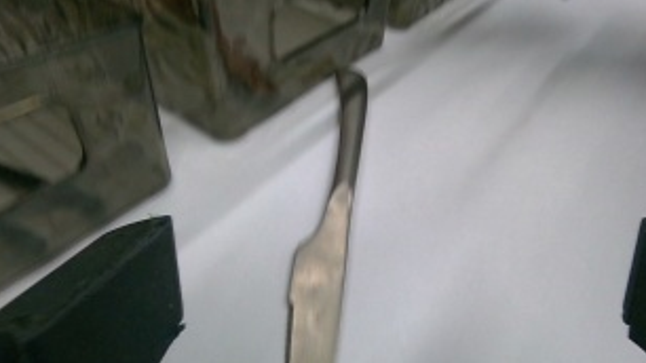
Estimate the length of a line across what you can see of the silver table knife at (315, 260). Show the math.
Real span ≈ 2.1 cm
Edges: (293, 258), (346, 264)
Span in the image = √((346 - 293)² + (264 - 258)²) = 53 px
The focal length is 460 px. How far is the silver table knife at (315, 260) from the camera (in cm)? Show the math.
Depth = focal length · real span / span in the image = 460 · 2.1 / 53 = 18.2 cm
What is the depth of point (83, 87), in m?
0.151
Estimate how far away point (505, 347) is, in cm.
16.9
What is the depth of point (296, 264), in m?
0.183
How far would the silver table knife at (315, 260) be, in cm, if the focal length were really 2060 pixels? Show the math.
Depth = focal length · real span / span in the image = 2060 · 2.1 / 53 = 81.6 cm
